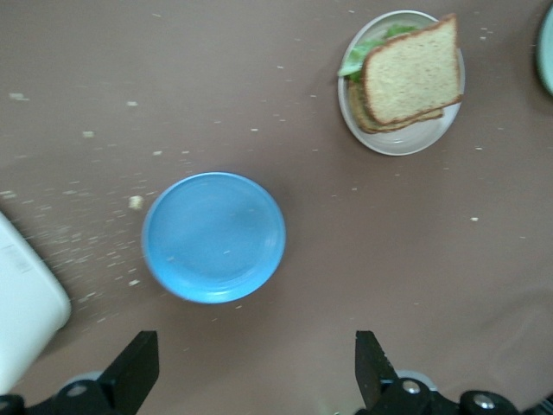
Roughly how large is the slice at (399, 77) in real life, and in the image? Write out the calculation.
Real span ~ 13.5 cm
Opposite edges: (365, 89), (457, 57)
Span in the image = sqrt((457 - 365)**2 + (89 - 57)**2) = 97 px
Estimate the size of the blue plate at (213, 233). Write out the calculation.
Real span ~ 20.2 cm
Opposite edges: (143, 237), (285, 237)
Span in the image = 285 - 143 = 142 px
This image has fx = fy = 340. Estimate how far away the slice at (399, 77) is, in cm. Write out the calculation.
Distance from the camera = focal length * real span / span in the image = 340 * 13.5 / 97 = 47.3 cm
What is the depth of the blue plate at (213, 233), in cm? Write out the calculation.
Distance from the camera = focal length * real span / span in the image = 340 * 20.2 / 142 = 48.4 cm
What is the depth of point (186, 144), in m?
0.463
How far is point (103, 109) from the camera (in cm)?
43.0
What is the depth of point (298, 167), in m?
0.504
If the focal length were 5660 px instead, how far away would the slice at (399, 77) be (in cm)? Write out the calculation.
Distance from the camera = focal length * real span / span in the image = 5660 * 13.5 / 97 = 787.7 cm
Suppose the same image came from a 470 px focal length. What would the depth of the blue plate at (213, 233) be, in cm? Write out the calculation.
Distance from the camera = focal length * real span / span in the image = 470 * 20.2 / 142 = 66.9 cm
